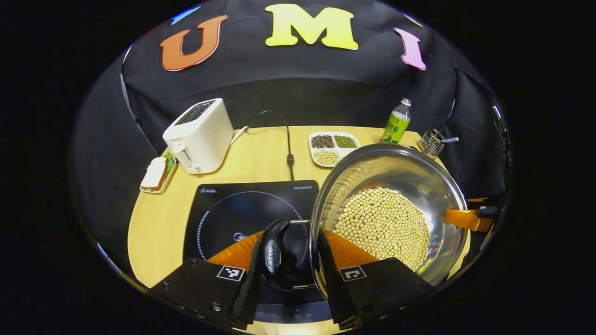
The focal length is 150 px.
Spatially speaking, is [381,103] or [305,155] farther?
[381,103]

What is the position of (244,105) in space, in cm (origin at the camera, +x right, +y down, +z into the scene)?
(-19.7, -27.8, 49.3)

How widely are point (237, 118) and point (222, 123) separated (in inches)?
7.27

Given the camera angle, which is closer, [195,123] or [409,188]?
[409,188]

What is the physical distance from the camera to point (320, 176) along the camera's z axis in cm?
35.0

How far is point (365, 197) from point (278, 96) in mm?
483

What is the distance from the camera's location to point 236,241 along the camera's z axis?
196mm

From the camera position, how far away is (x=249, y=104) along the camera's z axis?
493mm

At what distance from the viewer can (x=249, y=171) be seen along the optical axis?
0.361 meters

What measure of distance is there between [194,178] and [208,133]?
151mm

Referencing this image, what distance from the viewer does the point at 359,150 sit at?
6.82 inches

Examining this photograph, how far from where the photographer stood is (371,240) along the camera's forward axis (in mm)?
158

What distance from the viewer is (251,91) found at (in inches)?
17.79

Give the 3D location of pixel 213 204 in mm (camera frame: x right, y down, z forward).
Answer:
(-158, 73, 244)

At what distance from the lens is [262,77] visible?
1.359ft

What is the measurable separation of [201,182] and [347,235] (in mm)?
360

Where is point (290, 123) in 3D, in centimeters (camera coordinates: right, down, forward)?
(-2.4, -22.0, 58.7)

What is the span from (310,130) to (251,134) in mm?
200

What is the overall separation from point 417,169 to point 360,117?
0.493m

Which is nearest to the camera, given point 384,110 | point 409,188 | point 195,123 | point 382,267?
point 382,267

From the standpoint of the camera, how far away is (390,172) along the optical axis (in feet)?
0.668

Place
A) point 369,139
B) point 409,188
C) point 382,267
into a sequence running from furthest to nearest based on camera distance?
point 369,139, point 409,188, point 382,267

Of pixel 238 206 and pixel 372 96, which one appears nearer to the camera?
pixel 238 206
